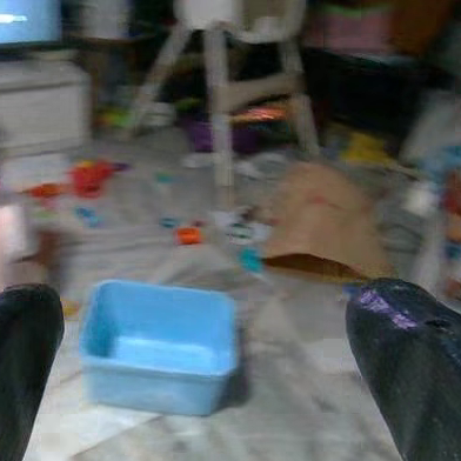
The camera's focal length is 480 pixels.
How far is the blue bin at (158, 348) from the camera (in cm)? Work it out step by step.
Actual size: about 30.7 cm
Endpoints: (81, 339), (237, 358)
Size in pixels = sqrt((237 - 81)^2 + (358 - 339)^2) = 157 px
Depth = focal length * actual size / size in pixels = 480 * 30.7 / 157 = 93.9 cm
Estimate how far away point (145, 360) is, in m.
1.09
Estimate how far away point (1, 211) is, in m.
0.96
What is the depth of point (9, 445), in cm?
7.6
